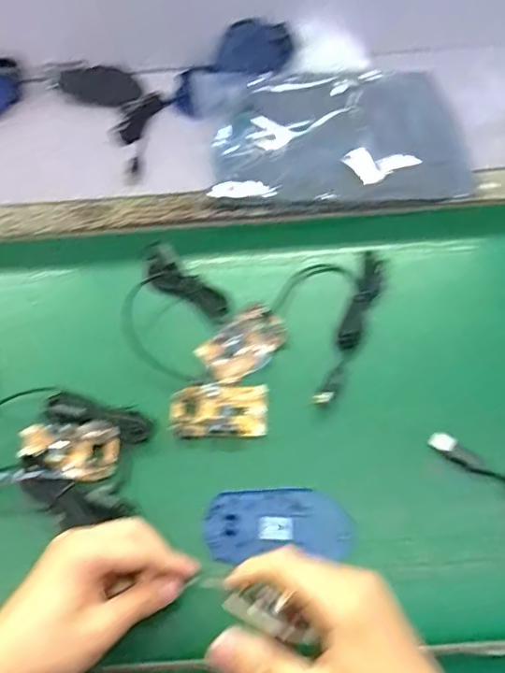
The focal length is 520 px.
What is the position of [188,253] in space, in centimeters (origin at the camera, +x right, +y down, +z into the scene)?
(-6.7, -8.7, 54.9)

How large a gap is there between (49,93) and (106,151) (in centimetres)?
14.6

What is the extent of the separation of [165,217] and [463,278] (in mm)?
322

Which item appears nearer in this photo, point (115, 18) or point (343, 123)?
point (343, 123)

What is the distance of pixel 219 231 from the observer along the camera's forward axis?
22.50 inches

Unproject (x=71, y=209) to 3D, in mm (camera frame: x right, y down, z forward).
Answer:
(-205, -144, 595)

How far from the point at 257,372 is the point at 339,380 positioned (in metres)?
0.07

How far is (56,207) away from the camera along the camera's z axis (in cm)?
59.9

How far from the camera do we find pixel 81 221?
0.59 meters

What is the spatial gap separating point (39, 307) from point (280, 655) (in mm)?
406

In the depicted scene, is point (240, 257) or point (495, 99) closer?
point (240, 257)

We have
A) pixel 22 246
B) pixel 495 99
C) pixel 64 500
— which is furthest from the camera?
pixel 495 99

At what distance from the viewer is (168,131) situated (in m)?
0.66

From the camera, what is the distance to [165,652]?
376 millimetres

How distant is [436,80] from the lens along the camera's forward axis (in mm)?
680

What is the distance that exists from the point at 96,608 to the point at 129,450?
0.452 feet

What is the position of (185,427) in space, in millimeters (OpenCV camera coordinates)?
(-57, 78, 448)

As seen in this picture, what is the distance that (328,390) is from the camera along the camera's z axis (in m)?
0.45

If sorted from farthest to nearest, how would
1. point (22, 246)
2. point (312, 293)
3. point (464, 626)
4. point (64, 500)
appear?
point (22, 246) → point (312, 293) → point (64, 500) → point (464, 626)

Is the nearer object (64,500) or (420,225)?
(64,500)

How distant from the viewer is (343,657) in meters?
0.27

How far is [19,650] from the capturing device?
0.30m

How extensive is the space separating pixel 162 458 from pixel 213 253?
0.722ft
